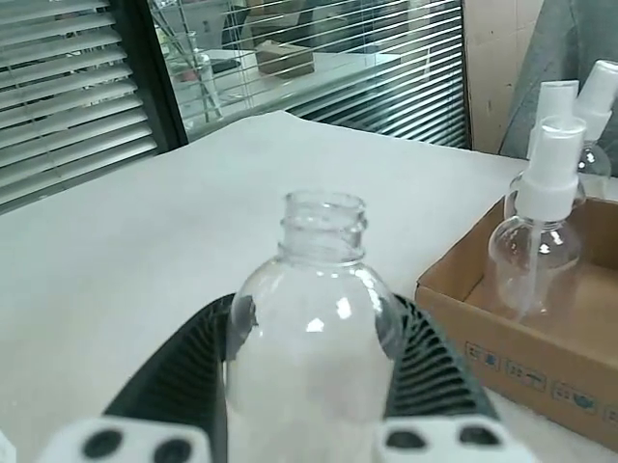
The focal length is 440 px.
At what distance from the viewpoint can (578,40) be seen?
437 mm

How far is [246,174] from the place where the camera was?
60.2 cm

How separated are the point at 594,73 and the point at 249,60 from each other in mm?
733

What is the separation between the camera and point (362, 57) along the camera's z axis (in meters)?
1.07

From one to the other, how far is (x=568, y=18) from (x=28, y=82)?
66.6 centimetres

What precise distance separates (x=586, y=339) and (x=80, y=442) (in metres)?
0.29

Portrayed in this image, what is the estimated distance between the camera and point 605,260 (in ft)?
1.03

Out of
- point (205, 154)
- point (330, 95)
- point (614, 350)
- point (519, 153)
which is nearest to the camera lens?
point (614, 350)

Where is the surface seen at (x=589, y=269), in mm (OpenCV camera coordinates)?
(207, 31, 318)

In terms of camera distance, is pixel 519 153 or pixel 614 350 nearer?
pixel 614 350

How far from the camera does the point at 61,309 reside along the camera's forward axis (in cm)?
39.6

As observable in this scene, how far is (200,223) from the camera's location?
19.60 inches

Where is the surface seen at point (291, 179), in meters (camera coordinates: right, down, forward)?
(-0.016, -0.060, 0.560)

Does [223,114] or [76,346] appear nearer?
[76,346]

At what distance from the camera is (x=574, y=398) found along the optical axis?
0.684ft

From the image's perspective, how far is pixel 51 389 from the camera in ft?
1.02

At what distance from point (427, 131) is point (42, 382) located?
1177mm
